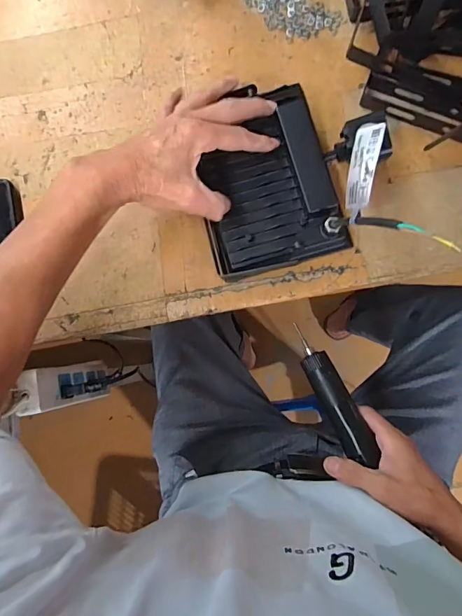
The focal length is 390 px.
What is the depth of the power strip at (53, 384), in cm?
59.7
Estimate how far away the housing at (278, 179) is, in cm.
39.3
